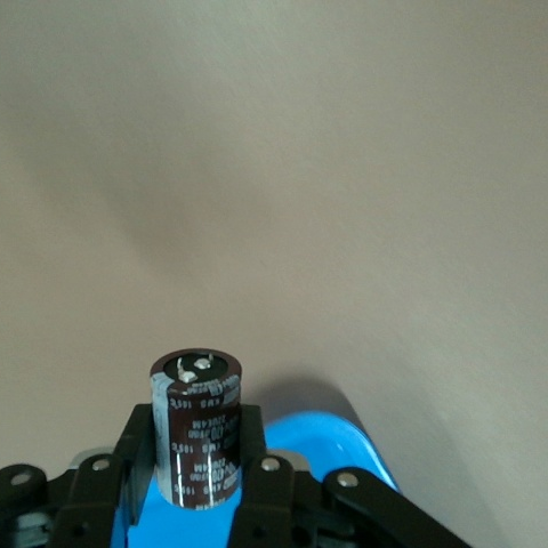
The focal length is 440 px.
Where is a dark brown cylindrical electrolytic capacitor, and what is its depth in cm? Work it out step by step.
Position in the image: (194, 428)
Edges: (196, 348), (196, 509)
Apparent span = 509 - 348 = 161 px
Physical span ≈ 5.2 cm
Depth = focal length × physical span / apparent span = 440 × 5.2 / 161 = 14.2 cm
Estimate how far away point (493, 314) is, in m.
0.27
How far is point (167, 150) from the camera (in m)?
0.28
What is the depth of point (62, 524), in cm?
8.7
